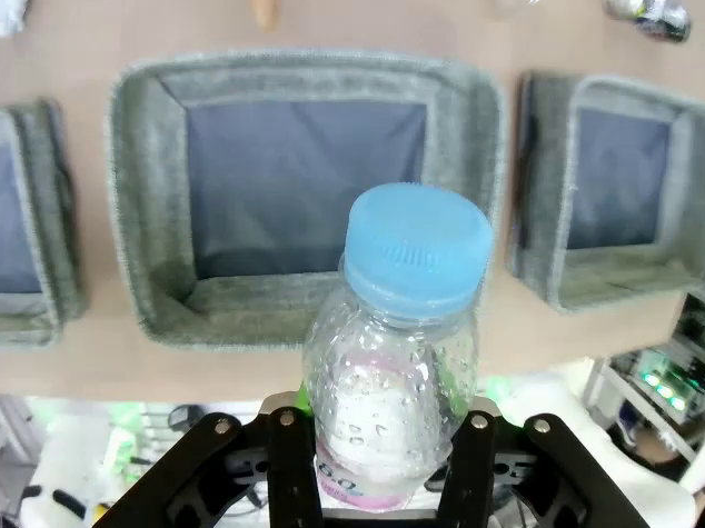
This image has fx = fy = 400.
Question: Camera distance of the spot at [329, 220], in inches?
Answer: 14.1

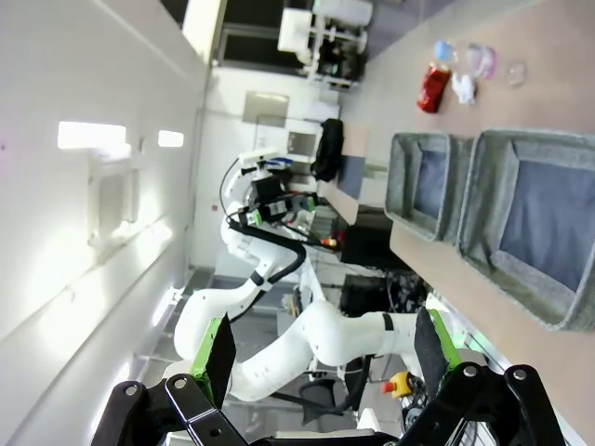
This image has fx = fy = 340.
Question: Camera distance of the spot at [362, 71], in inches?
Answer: 174.0

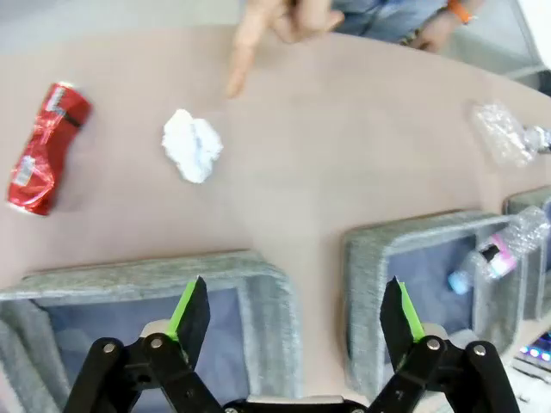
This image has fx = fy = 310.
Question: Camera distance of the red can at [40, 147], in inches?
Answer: 8.6

